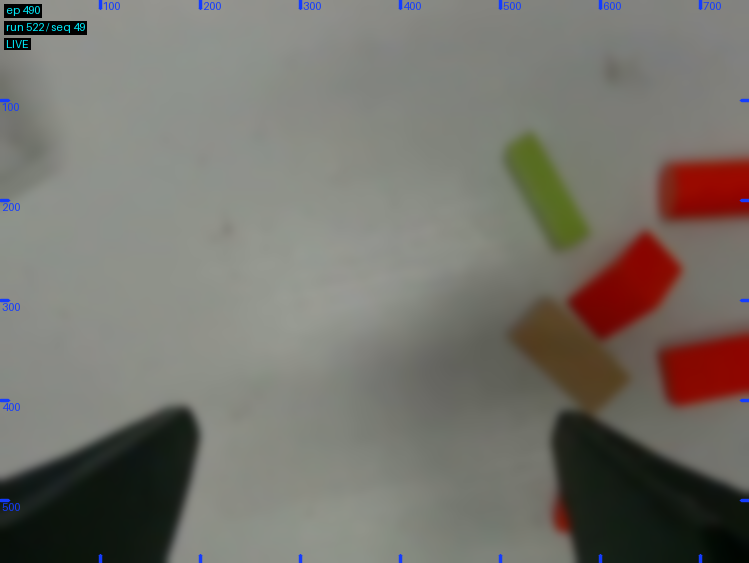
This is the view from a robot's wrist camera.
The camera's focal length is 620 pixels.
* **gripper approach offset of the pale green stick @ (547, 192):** 13.2 centimetres
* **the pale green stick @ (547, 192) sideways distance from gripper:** 6.7 centimetres right
